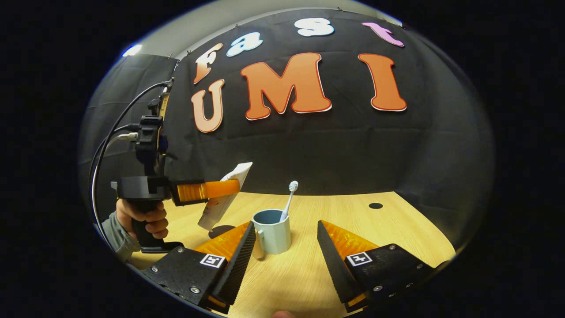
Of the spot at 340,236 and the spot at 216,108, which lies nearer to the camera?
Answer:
spot at 340,236
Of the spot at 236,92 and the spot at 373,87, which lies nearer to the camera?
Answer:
spot at 373,87
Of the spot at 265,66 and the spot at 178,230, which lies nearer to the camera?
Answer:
spot at 178,230
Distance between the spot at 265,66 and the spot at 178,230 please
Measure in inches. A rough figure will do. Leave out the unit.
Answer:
29
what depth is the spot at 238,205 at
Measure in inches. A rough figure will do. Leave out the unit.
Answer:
21
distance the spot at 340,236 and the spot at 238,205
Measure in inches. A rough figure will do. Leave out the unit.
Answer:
19
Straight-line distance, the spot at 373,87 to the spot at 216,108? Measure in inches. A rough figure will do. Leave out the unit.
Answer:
27
